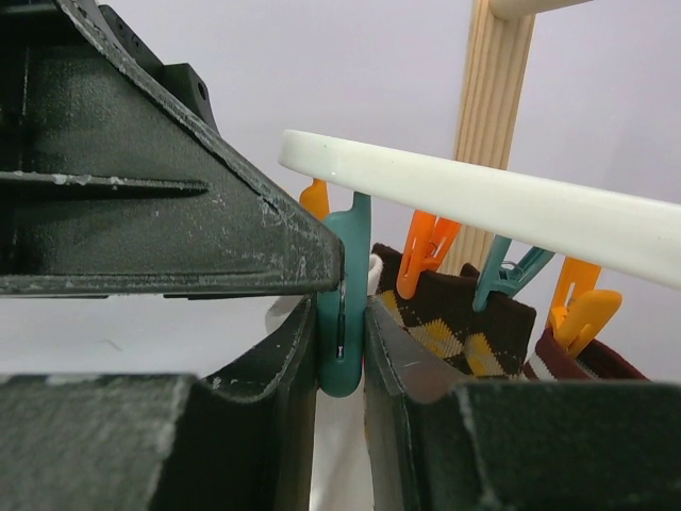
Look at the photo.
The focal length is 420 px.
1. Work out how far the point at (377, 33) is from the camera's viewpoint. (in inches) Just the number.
22.7
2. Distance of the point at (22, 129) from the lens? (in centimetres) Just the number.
10.1
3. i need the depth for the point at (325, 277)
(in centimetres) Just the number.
10.6
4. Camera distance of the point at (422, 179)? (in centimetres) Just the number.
9.9
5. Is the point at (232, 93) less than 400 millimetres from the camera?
no
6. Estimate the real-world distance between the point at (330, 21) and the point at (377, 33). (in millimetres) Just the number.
70
